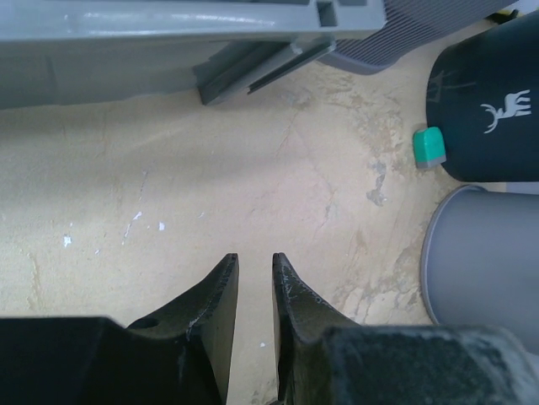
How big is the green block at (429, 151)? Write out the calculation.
Actual size ≈ 5.2 cm
Opposite edges: (425, 129), (432, 166)
Apparent size = sqrt((432 - 425)^2 + (166 - 129)^2) = 38 px
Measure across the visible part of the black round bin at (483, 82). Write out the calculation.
Actual size ≈ 20.0 cm
Opposite edges: (482, 33), (482, 180)
Apparent size = 180 - 33 = 147 px
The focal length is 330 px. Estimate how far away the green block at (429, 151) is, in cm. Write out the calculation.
Depth = focal length * actual size / apparent size = 330 * 5.2 / 38 = 45.2 cm
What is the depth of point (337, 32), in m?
0.168
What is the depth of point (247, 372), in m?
0.336
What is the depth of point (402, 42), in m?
0.338
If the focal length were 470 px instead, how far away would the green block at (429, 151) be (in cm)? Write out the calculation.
Depth = focal length * actual size / apparent size = 470 * 5.2 / 38 = 64.3 cm
